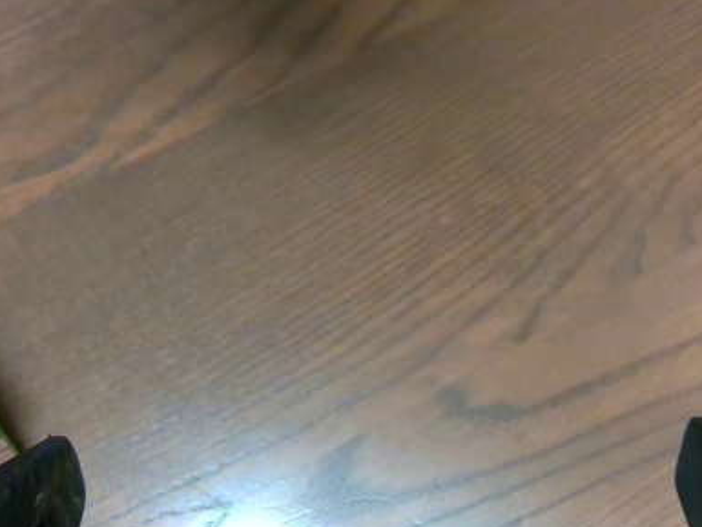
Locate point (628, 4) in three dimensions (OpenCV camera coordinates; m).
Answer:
(0.159, -0.148, 0.332)

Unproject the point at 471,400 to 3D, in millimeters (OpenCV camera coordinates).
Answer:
(64, 73, 312)

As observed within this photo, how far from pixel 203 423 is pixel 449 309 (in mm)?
140

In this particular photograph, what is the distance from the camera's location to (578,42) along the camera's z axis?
0.328m

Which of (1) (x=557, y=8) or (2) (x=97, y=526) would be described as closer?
(2) (x=97, y=526)

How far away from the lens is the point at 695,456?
8.9cm

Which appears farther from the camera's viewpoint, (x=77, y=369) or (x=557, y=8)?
(x=557, y=8)

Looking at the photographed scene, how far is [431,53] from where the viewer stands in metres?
0.322

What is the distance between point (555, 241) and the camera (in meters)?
0.321

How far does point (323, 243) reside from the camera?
0.312 m

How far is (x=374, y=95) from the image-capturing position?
1.044 feet

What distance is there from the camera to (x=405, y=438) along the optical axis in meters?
0.309

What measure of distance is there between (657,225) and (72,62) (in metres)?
0.327

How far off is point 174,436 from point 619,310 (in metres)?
0.246

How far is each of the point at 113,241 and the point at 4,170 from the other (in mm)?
66

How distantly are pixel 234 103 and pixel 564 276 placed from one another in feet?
0.656

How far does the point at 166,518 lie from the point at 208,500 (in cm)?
2.2

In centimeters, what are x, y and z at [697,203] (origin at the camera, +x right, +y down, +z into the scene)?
(19.7, -3.4, 32.8)

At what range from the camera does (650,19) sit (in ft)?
1.090

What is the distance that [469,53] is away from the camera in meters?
0.323
